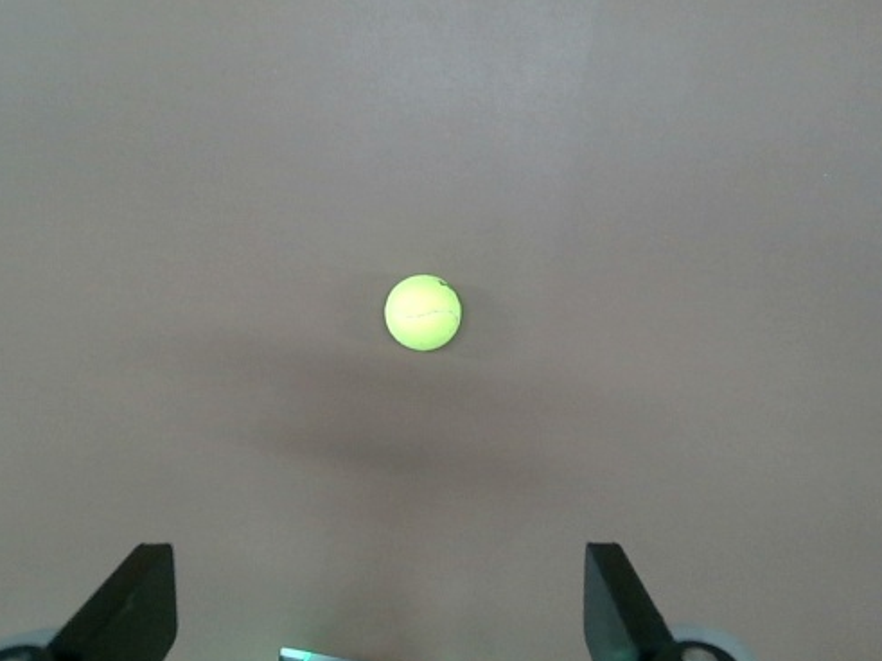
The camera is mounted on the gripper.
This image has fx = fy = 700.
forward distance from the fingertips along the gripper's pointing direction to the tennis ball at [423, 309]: 43 cm
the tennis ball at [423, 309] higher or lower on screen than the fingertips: higher
